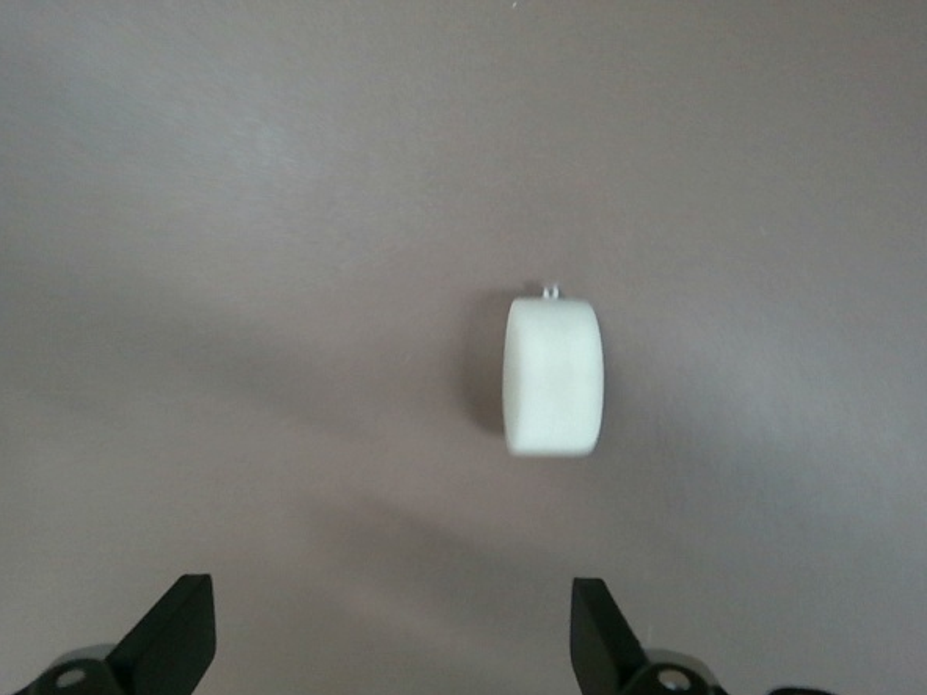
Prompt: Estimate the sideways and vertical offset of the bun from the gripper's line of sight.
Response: That's 5.8 cm right and 5.8 cm up.

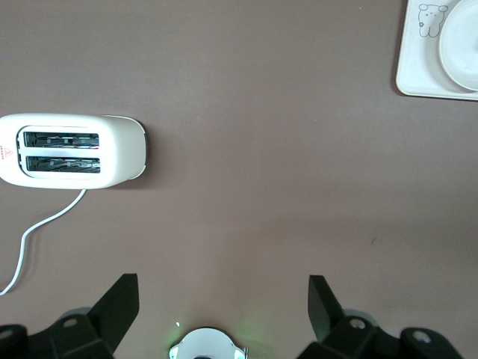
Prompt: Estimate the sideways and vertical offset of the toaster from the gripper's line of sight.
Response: That's 28.1 cm left and 8.9 cm up.

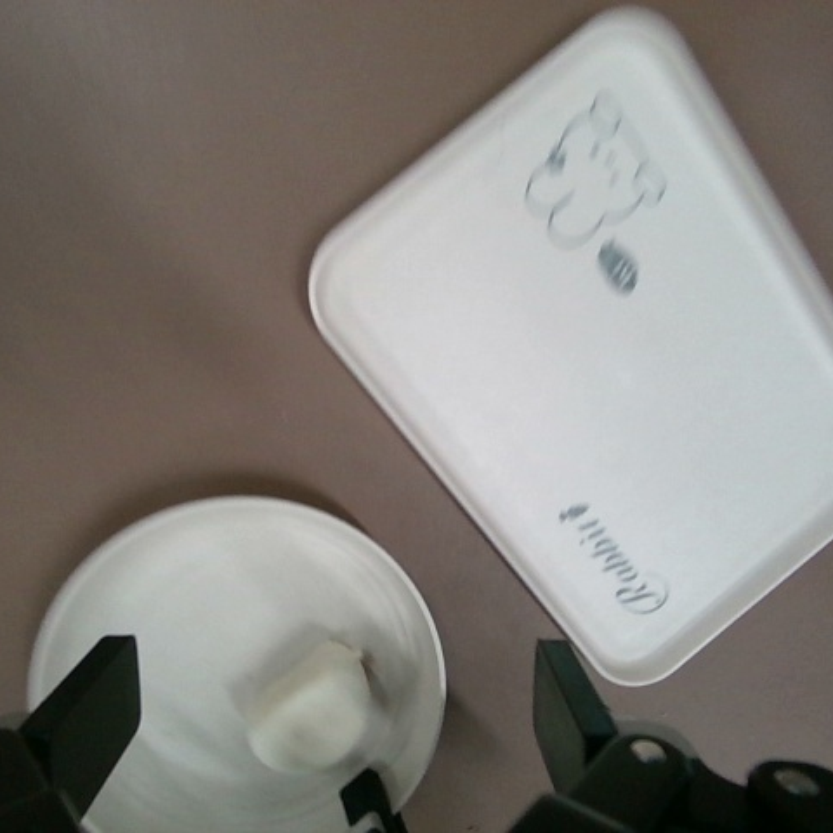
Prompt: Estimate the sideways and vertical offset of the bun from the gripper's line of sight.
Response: That's 2.4 cm left and 9.9 cm down.

